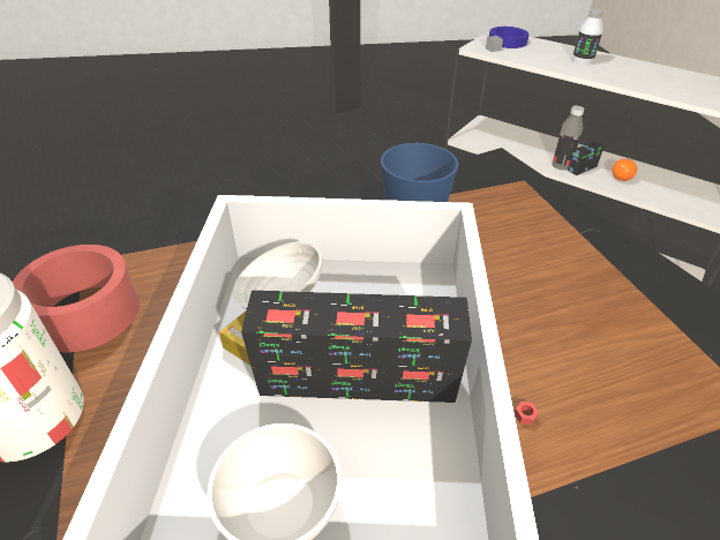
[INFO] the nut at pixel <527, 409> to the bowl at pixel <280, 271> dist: 25.8 cm
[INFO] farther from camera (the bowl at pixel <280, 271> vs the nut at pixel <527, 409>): the bowl
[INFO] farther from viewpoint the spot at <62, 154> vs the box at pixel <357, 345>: the spot at <62, 154>
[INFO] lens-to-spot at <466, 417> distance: 42.9 cm
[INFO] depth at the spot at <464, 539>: 35.7 cm
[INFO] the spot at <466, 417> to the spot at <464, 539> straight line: 9.7 cm
